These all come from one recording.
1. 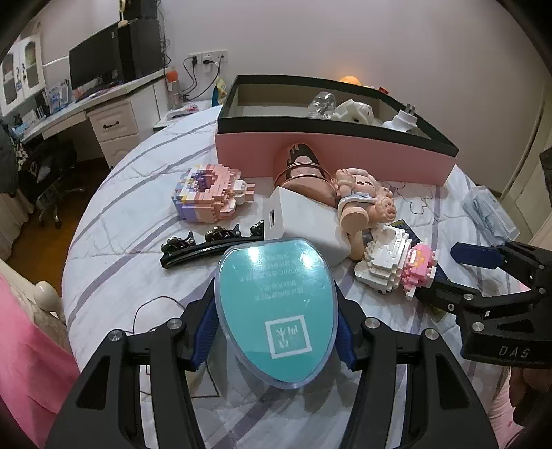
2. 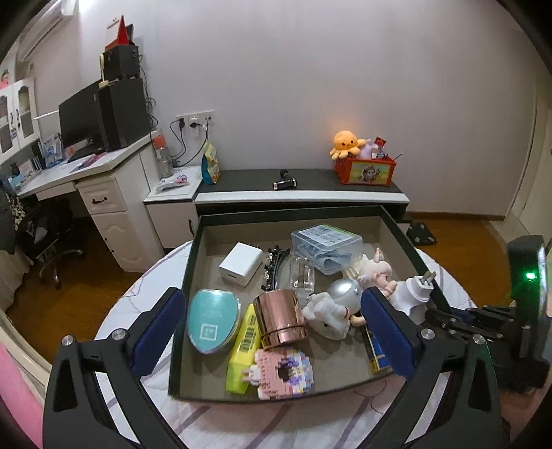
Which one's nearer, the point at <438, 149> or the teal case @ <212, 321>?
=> the teal case @ <212, 321>
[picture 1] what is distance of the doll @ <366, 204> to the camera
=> roughly 12.6 centimeters
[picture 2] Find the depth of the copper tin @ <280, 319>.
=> roughly 18.2 centimeters
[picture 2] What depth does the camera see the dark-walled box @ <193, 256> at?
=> roughly 24.4 centimeters
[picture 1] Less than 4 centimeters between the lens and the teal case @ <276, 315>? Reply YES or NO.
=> NO
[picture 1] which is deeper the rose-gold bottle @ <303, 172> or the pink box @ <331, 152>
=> the pink box
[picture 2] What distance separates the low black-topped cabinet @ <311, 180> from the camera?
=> roughly 118.6 centimeters
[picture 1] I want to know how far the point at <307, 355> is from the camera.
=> roughly 7.1 centimeters
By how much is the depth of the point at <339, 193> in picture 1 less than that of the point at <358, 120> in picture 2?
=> 98.5 centimeters
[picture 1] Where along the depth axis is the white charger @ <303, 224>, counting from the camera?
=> roughly 11.8 centimeters
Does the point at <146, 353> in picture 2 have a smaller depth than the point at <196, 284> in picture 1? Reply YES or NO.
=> YES
